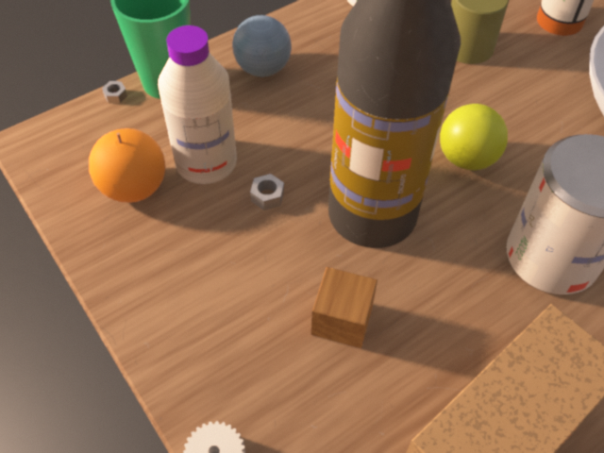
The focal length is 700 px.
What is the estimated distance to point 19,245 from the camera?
1608mm

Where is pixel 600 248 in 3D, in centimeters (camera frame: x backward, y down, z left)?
(-49.3, 1.6, -20.9)

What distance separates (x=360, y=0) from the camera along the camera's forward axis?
42.5cm

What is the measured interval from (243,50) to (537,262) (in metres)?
0.32

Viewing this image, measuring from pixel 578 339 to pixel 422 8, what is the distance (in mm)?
232

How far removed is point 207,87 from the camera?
53.1 cm

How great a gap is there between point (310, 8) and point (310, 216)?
0.896 feet

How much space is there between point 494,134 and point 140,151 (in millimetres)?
290

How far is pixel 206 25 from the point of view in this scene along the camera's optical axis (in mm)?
2057

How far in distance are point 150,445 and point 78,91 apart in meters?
1.01

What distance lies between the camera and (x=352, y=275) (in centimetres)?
51.4

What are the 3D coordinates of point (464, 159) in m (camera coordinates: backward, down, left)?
(-0.591, -0.057, -0.136)

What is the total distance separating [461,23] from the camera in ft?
2.19

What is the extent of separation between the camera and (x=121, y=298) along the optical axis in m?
0.55

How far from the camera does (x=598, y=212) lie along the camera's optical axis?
463 millimetres

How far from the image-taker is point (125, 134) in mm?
568

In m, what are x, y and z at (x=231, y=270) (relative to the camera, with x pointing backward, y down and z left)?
(-0.560, 0.035, 0.056)
